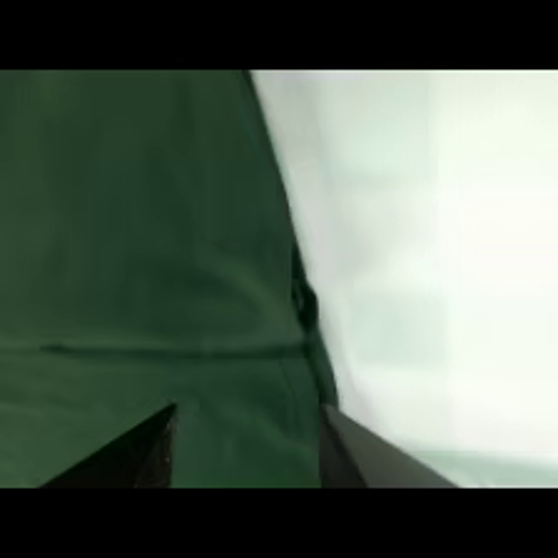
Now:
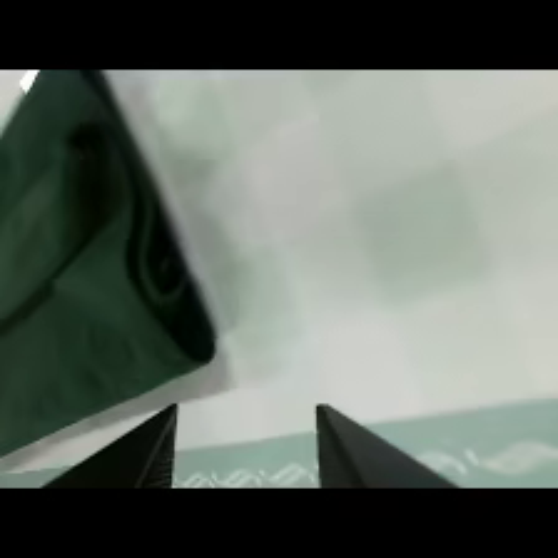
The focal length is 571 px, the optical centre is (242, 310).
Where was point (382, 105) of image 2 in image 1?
out of view
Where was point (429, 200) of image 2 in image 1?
out of view
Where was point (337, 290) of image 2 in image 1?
[484, 352]
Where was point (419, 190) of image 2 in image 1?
out of view
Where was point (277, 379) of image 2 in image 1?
[371, 404]
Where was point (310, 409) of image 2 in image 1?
[402, 437]
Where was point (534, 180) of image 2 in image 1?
out of view
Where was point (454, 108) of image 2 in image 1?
out of view
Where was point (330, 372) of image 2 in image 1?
[441, 416]
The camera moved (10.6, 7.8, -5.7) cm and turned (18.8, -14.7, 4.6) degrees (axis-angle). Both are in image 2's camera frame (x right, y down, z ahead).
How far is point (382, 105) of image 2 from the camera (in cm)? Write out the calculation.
Match in image 1: out of view, so can't triangulate
Estimated depth ≈ 19.6 cm
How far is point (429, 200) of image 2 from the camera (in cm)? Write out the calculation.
Match in image 1: out of view, so can't triangulate
Estimated depth ≈ 19.3 cm
